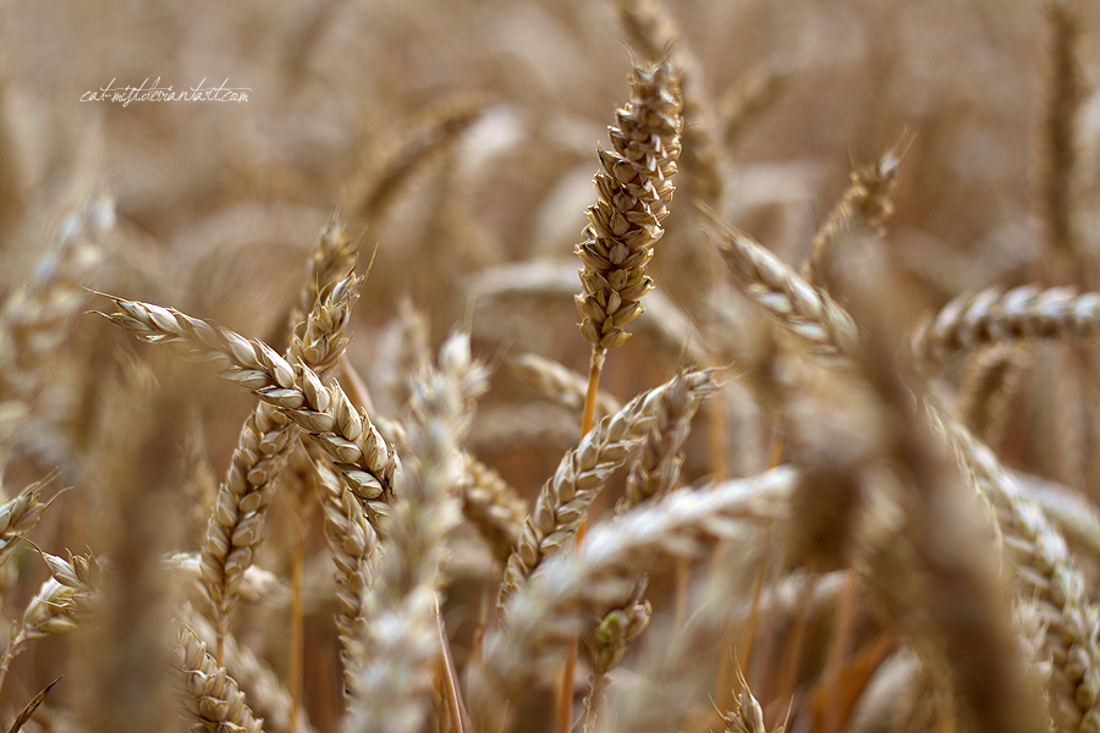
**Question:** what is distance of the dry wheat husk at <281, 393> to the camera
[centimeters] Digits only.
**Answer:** 19.9

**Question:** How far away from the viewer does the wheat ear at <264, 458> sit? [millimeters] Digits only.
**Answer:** 225

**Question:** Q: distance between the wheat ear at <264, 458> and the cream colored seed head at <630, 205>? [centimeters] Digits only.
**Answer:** 11.8

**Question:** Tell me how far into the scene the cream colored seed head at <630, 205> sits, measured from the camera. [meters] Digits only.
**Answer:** 0.210

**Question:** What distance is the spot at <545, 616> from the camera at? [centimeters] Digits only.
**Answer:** 17.5

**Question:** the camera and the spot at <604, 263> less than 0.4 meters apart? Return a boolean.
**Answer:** true

